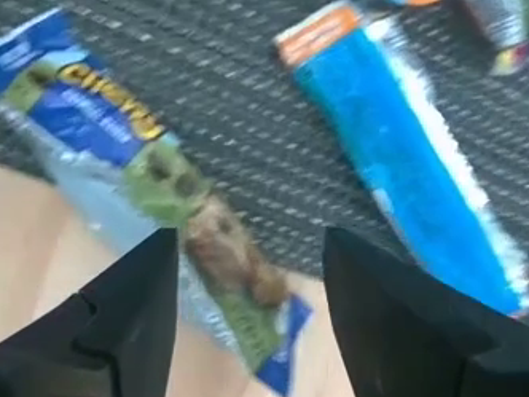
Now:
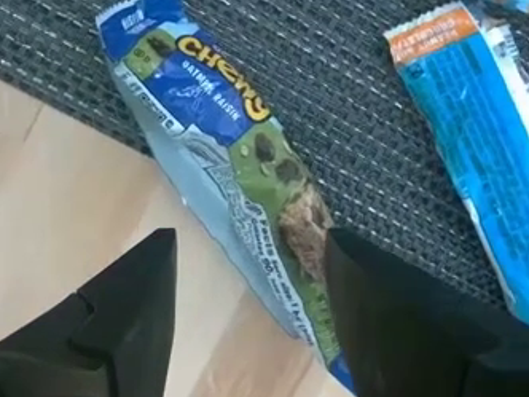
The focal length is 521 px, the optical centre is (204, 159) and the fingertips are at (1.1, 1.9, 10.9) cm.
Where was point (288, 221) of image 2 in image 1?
[193, 235]
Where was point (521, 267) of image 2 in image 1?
[435, 247]
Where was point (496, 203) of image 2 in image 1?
[405, 190]
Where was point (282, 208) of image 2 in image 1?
[185, 222]
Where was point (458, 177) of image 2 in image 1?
[366, 169]
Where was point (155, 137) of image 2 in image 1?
[55, 167]
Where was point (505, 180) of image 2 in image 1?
[410, 168]
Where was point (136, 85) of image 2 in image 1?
[19, 119]
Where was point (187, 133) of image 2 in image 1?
[80, 160]
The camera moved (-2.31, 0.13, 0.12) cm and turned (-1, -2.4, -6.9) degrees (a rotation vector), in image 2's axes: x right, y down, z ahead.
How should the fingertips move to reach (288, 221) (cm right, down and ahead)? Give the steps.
Match in image 1: (193, 235)
Lens distortion: small
With the camera's turn undone = (193, 235) rotated by (1, 2.4, 6.9) degrees = (206, 225)
Disparity in x = 206 - 288 = -82 px
Pixels from centre = 206 - 204 = 2 px
Depth = (focal length * move right - pixels from centre * move ahead) / disparity = (521 * (-2.31) - 2 * 0.12) / (-82) = (-1203.51 - 0.24) / (-82) = -1203.75 / (-82) = 14.7 cm
Right of the camera = (x - centre x) * depth / focal length = (288 - 204) * 14.7 / 521 = 2.4 cm
Down from the camera = (y - centre y) * depth / focal length = (221 - 159) * 14.7 / 521 = 1.7 cm
Offset = (right, down, depth) - fingertips = (2.4, 1.7, 14.7) - (1.1, 1.9, 10.9) = (1.3, -0.2, 3.8) cm
Between the fingers? no
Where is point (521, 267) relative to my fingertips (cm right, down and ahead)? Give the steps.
Match in image 1: (435, 247)
Lens distortion: small
With the camera's turn undone = (435, 247) rotated by (1, 2.4, 6.9) degrees = (449, 268)
Disparity in x = 449 - 521 = -72 px
Pixels from centre = 449 - 204 = 245 px
Depth = (focal length * move right - pixels from centre * move ahead) / disparity = (521 * (-2.31) - 245 * 0.12) / (-72) = (-1203.51 - 29.4) / (-72) = -1232.91 / (-72) = 17.1 cm
Right of the camera = (x - centre x) * depth / focal length = (521 - 204) * 17.1 / 521 = 10.4 cm
Down from the camera = (y - centre y) * depth / focal length = (267 - 159) * 17.1 / 521 = 3.5 cm
Offset = (right, down, depth) - fingertips = (10.4, 3.5, 17.1) - (1.1, 1.9, 10.9) = (9.3, 1.6, 6.2) cm
Between the fingers? no
